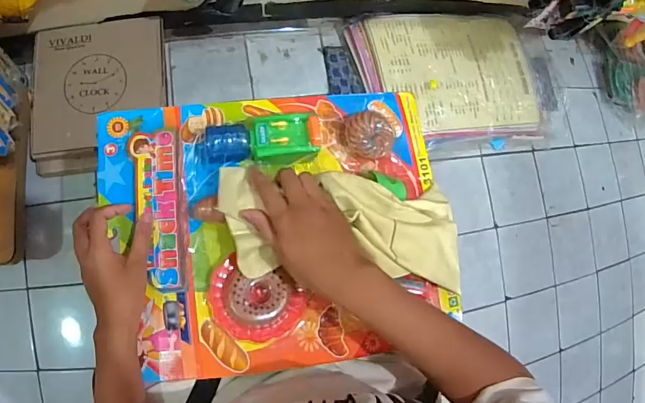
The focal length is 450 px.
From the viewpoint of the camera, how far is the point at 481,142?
1162 millimetres

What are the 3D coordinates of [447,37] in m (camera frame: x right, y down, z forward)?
(0.358, -0.445, 1.144)

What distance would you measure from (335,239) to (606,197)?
1299 mm

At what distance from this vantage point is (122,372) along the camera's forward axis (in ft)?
1.183

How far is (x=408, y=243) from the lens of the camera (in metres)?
0.454

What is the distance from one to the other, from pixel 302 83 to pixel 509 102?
583 millimetres

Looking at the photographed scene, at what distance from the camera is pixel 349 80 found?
1129 millimetres

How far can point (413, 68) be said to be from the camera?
112.1 cm

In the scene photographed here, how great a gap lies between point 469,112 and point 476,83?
0.300 ft

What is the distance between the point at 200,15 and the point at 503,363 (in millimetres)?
988

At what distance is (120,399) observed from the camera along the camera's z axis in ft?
1.158

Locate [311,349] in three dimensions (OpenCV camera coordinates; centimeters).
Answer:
(-0.8, 15.1, 44.2)

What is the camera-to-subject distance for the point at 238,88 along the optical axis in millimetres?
1061

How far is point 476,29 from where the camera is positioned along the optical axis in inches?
45.92

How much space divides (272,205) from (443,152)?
806mm

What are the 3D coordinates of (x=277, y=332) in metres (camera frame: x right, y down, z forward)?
(-0.043, 0.133, 0.440)

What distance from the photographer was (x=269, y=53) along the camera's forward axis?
110.0cm

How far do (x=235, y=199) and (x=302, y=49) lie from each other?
78.5 cm
